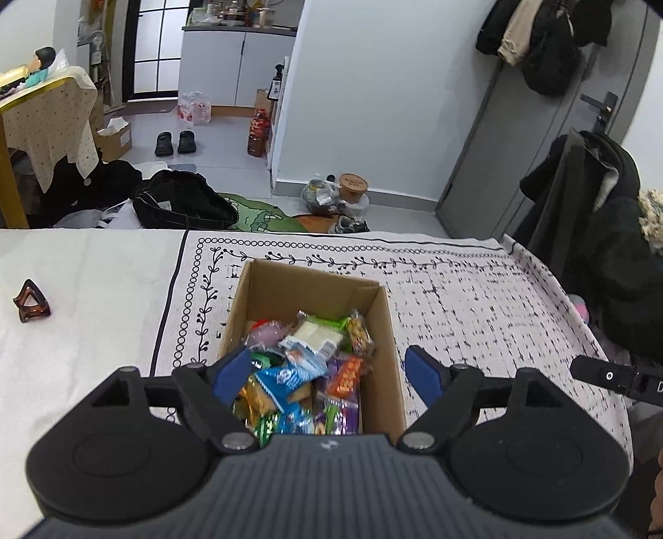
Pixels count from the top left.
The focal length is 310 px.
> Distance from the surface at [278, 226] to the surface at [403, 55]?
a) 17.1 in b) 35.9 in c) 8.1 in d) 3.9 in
b
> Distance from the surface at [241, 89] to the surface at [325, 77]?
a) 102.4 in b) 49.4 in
b
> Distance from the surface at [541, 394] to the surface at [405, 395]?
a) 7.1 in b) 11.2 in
b
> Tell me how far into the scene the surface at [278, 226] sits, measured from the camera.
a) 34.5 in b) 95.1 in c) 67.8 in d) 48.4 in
d
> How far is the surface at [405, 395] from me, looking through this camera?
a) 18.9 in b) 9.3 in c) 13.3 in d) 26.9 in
c
